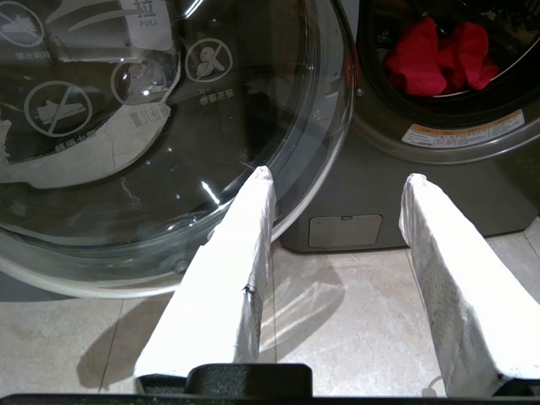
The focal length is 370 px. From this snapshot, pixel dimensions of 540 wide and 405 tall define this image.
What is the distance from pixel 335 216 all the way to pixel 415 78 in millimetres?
316

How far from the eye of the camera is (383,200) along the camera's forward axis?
0.744m

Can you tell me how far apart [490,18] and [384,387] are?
2.411ft

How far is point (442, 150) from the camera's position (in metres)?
0.679

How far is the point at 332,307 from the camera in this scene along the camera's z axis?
792mm

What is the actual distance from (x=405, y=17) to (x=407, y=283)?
22.15 inches

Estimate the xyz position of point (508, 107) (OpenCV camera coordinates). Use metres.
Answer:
(0.446, -0.178, 0.644)

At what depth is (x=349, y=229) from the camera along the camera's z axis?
808 millimetres

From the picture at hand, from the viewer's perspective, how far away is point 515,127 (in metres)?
0.661

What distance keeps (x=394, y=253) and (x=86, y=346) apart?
27.59 inches

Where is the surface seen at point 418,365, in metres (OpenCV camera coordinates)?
(0.294, 0.324, 0.696)

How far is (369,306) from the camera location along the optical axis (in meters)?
0.789

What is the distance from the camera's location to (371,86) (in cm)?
60.0

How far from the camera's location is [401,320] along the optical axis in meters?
0.760

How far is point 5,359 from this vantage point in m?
0.762

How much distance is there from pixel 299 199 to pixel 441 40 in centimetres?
54.9

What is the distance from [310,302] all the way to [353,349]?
13.4 cm

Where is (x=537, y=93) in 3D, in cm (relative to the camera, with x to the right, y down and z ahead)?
(48.8, -20.1, 62.3)
